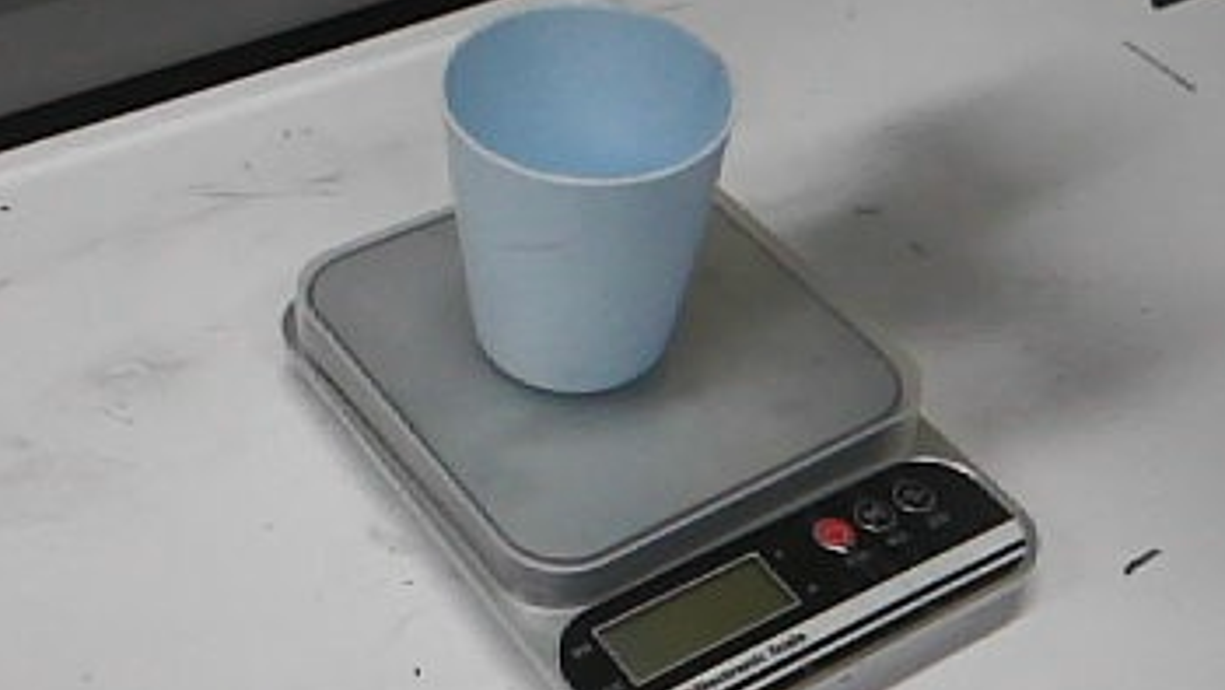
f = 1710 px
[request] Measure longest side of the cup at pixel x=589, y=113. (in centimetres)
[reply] 10.0
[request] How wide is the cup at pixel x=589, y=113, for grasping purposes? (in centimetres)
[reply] 6.3
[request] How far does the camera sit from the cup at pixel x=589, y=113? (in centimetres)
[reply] 46.6
